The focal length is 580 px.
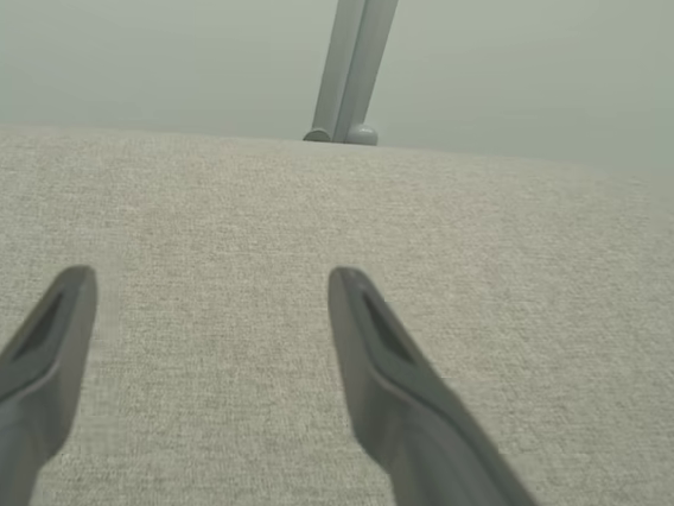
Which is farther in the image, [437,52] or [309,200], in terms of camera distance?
[437,52]

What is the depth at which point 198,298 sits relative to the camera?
231 millimetres

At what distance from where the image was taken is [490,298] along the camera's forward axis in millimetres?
279

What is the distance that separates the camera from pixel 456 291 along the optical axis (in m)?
0.278

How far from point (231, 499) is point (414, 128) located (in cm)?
65.1

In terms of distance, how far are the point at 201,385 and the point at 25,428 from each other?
12.7cm

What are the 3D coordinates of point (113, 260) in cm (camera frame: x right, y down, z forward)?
(-9.5, 0.3, 23.7)

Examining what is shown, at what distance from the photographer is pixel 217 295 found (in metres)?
0.236

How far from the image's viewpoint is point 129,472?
16.5cm

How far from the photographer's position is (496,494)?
2.89 inches

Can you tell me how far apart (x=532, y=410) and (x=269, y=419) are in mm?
97

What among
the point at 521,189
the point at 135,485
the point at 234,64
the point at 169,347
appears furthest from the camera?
the point at 234,64

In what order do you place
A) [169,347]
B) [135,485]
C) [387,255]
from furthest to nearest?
[387,255] > [169,347] > [135,485]

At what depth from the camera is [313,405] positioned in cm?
20.4

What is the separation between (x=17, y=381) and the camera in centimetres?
7.3

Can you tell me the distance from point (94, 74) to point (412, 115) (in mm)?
385

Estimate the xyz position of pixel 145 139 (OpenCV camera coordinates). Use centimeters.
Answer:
(-11.4, -6.9, 33.8)

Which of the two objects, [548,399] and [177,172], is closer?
[548,399]

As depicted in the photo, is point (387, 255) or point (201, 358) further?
point (387, 255)

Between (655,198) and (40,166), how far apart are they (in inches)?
15.14

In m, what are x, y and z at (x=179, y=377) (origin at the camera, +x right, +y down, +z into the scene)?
(-0.054, 0.044, 0.197)

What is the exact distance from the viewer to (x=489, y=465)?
3.03 inches

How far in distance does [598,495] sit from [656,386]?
0.070m
